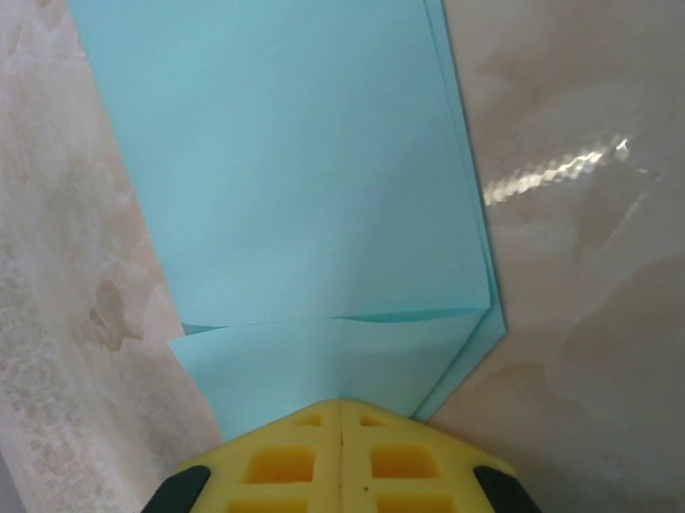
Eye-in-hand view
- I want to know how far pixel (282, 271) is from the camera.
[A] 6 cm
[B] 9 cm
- [B] 9 cm
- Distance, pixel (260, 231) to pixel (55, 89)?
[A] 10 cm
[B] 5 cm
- [A] 10 cm
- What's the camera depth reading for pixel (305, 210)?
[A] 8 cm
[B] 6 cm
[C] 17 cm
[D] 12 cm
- [A] 8 cm
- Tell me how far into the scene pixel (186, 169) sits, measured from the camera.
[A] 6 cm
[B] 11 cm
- [B] 11 cm
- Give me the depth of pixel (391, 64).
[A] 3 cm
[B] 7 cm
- [B] 7 cm
